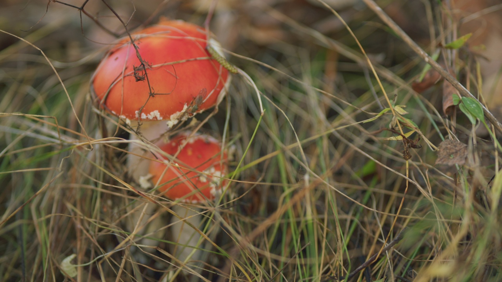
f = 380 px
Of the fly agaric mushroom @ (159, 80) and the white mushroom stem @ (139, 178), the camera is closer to the fly agaric mushroom.
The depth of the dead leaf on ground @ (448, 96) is 282 millimeters.
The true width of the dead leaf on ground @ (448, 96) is 12 millimeters.
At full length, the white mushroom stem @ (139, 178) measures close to 101 millimeters.
